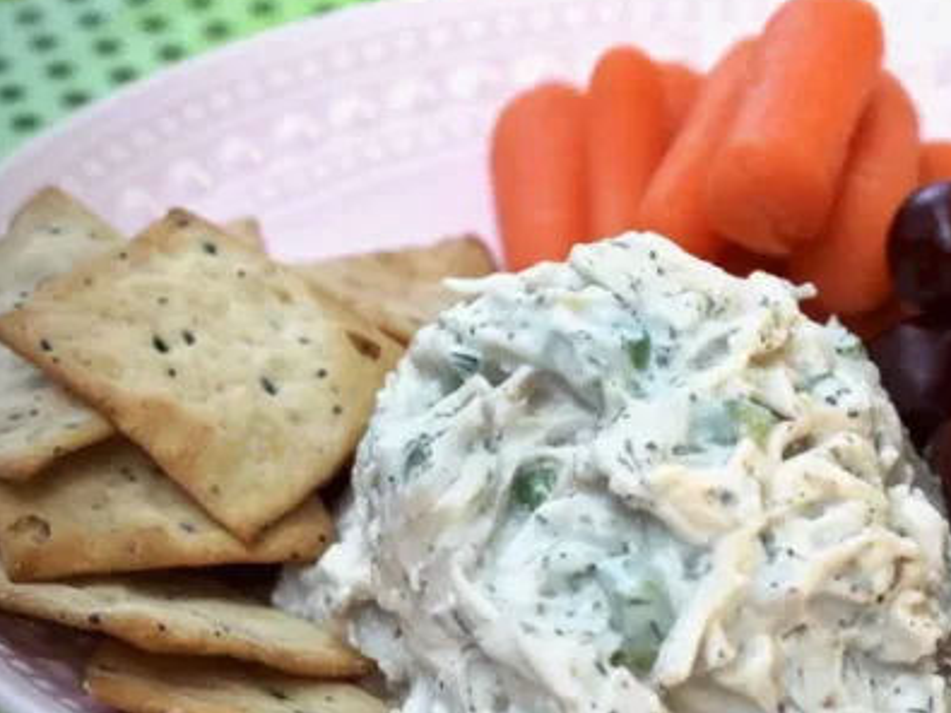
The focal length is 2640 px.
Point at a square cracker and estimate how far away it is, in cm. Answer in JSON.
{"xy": [213, 364], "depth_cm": 35.9}
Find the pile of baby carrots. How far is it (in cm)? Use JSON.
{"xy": [728, 152], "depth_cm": 39.0}
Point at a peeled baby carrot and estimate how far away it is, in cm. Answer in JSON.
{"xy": [795, 121], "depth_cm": 39.4}
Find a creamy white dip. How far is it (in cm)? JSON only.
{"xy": [660, 560], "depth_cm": 31.8}
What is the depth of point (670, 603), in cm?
31.5
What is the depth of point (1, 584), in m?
0.328
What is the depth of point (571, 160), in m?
0.429
